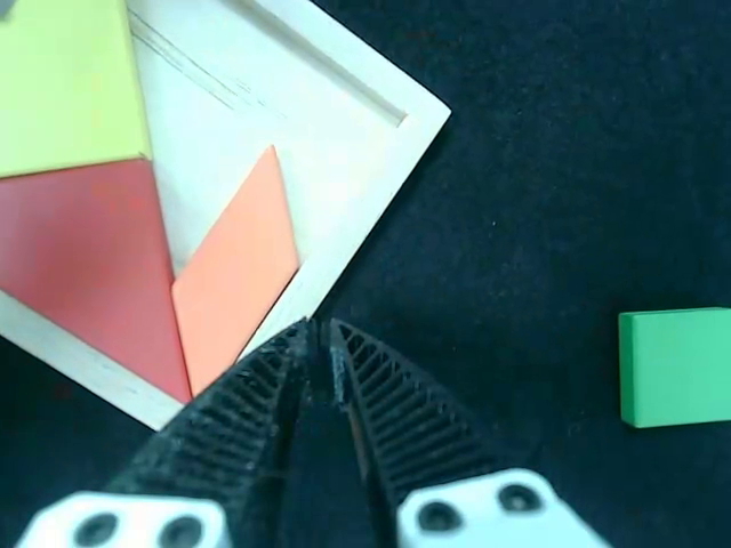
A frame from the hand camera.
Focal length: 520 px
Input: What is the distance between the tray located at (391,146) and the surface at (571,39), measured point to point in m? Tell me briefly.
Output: Just about 0.071 metres.
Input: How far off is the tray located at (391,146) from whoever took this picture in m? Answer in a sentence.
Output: The tray located at (391,146) sits about 0.159 metres away.
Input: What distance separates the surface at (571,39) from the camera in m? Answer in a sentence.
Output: It's roughly 0.170 metres from the lens.
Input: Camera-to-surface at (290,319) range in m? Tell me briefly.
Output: 0.154 metres or so.
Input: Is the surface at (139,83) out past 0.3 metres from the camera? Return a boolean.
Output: false
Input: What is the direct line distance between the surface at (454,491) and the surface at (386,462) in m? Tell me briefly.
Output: ~0.012 metres
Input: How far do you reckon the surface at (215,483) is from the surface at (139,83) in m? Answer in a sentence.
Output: The distance is about 0.118 metres.
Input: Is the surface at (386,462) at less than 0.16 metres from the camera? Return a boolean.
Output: true
